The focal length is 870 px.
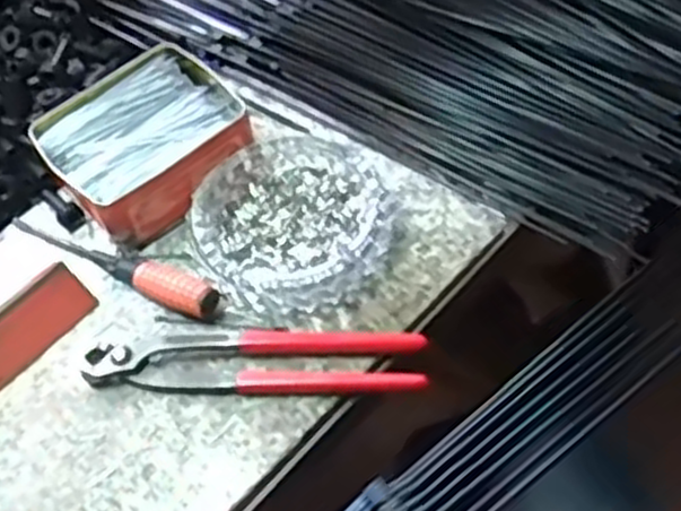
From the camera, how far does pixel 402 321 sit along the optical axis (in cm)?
52.4

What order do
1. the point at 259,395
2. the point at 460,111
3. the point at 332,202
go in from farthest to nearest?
1. the point at 460,111
2. the point at 332,202
3. the point at 259,395

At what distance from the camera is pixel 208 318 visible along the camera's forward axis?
1.747 feet

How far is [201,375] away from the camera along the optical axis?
1.674 ft

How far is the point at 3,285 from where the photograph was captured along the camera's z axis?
574 millimetres

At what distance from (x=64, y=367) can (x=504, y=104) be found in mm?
343

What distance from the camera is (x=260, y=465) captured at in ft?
1.578

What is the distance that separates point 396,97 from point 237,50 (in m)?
0.129

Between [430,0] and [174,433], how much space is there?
1.246 feet

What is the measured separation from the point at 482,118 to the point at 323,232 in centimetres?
15.1

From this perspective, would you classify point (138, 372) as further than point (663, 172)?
No

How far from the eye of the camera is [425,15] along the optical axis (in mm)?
662

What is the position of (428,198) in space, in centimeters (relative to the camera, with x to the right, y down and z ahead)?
(5.9, -3.8, 57.7)

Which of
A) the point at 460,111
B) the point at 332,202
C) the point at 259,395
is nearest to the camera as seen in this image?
the point at 259,395

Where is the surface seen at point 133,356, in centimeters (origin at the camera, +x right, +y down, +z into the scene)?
(-12.1, 5.9, 51.0)

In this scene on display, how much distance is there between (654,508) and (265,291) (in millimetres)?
299

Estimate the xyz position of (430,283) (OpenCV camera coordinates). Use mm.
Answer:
(56, 17, 536)

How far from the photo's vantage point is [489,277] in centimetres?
122.9

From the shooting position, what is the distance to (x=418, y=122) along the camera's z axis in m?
0.618

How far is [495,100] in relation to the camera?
0.618 m

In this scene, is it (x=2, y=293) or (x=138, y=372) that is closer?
(x=138, y=372)

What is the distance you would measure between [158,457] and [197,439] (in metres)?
0.023

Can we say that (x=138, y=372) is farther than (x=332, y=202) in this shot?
No
